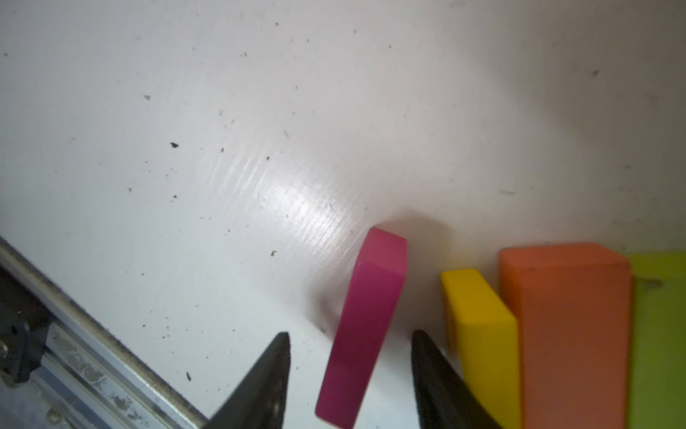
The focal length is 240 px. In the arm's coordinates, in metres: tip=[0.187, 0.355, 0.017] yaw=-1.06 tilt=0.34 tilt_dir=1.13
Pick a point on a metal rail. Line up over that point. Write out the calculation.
Metal rail: at (74, 353)
Spot straight below the gripper: (350, 347)
Error right in the image: about -0.178 m
Error up in the image: about -0.042 m
Image right, in the arm's axes = (cos(yaw), sin(yaw)) = (cos(-1.06), sin(-1.06)) = (0.489, -0.872)
Image up, in the arm's axes = (-sin(yaw), cos(yaw)) = (0.872, 0.489)
Move = error right * image right + error up * image up = -0.178 * (0.489, -0.872) + (-0.042) * (0.872, 0.489) = (-0.124, 0.135) m
New position = tip + move = (0.187, 0.355) + (-0.124, 0.135) = (0.063, 0.490) m
Distance to move = sqrt((-0.124)^2 + 0.135^2) = 0.183 m
Lined up before the move (within 0.02 m)? 0.183 >= 0.02, so no
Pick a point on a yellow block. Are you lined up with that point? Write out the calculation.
Yellow block: at (479, 335)
Spot straight below the gripper: (350, 347)
Error right in the image: about 0.040 m
Error up in the image: about 0.023 m
Image right, in the arm's axes = (cos(yaw), sin(yaw)) = (cos(-1.06), sin(-1.06)) = (0.489, -0.872)
Image up, in the arm's axes = (-sin(yaw), cos(yaw)) = (0.872, 0.489)
Move = error right * image right + error up * image up = 0.040 * (0.489, -0.872) + 0.023 * (0.872, 0.489) = (0.040, -0.024) m
New position = tip + move = (0.187, 0.355) + (0.040, -0.024) = (0.227, 0.331) m
Distance to move = sqrt(0.040^2 + (-0.024)^2) = 0.047 m
Lined up (within 0.02 m)? 0.047 >= 0.02, so no
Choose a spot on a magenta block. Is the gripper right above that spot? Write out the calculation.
Magenta block: at (370, 315)
Spot straight below the gripper: (350, 347)
Error right in the image: about 0.009 m
Error up in the image: about 0.025 m
Image right, in the arm's axes = (cos(yaw), sin(yaw)) = (cos(-1.06), sin(-1.06)) = (0.489, -0.872)
Image up, in the arm's axes = (-sin(yaw), cos(yaw)) = (0.872, 0.489)
Move = error right * image right + error up * image up = 0.009 * (0.489, -0.872) + 0.025 * (0.872, 0.489) = (0.026, 0.004) m
New position = tip + move = (0.187, 0.355) + (0.026, 0.004) = (0.213, 0.359) m
Distance to move = sqrt(0.026^2 + 0.004^2) = 0.026 m
Lined up (within 0.02 m)? 0.026 >= 0.02, so no
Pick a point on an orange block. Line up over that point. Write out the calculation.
Orange block: at (568, 326)
Spot straight below the gripper: (350, 347)
Error right in the image: about 0.070 m
Error up in the image: about 0.022 m
Image right, in the arm's axes = (cos(yaw), sin(yaw)) = (cos(-1.06), sin(-1.06)) = (0.489, -0.872)
Image up, in the arm's axes = (-sin(yaw), cos(yaw)) = (0.872, 0.489)
Move = error right * image right + error up * image up = 0.070 * (0.489, -0.872) + 0.022 * (0.872, 0.489) = (0.053, -0.050) m
New position = tip + move = (0.187, 0.355) + (0.053, -0.050) = (0.240, 0.305) m
Distance to move = sqrt(0.053^2 + (-0.050)^2) = 0.073 m
Lined up before the move (within 0.02 m)? 0.073 >= 0.02, so no
